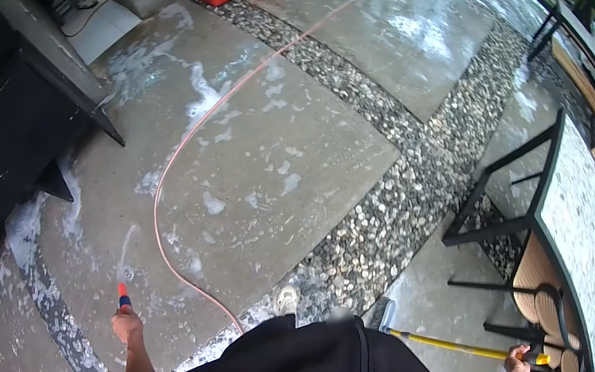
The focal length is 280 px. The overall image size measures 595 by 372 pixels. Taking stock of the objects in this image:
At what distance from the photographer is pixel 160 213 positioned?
1312mm

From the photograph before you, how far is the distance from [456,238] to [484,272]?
0.291m

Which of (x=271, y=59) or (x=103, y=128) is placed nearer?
(x=103, y=128)

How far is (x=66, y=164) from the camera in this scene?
4.496 ft

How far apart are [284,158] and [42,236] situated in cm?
165.5

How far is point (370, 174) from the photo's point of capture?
4.636ft

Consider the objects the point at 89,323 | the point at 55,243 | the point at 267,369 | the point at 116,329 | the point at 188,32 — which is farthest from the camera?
the point at 188,32

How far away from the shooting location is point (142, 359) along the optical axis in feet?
1.212

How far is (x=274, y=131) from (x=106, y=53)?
1.555 m

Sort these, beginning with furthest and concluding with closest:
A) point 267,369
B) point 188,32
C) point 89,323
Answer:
point 188,32, point 89,323, point 267,369

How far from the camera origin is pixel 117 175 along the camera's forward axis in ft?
4.439

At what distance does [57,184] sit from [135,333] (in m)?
1.591

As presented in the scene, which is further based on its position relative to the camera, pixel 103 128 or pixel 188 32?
pixel 188 32

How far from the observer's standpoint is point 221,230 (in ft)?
4.286

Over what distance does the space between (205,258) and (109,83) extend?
4.559 ft

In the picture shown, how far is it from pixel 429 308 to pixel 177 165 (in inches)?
60.31

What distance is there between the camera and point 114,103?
4.905 ft

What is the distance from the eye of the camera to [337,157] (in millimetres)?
1431

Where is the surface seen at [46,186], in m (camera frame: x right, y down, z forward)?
(-1.661, -0.025, 1.312)

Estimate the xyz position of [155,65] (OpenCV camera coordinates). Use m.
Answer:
(-0.926, -0.841, 1.594)

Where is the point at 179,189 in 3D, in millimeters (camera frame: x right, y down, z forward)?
(-608, 16, 1359)

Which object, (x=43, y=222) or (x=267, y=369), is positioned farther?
(x=43, y=222)

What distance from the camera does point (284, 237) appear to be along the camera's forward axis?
1.296m
